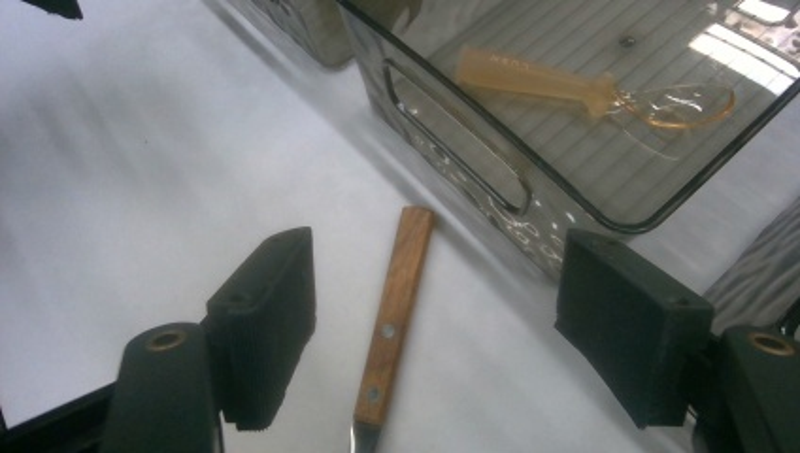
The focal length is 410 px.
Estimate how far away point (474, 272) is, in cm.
19.3
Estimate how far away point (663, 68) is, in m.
0.218
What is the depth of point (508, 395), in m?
0.171
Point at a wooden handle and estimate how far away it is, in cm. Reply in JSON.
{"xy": [416, 227], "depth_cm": 19.4}
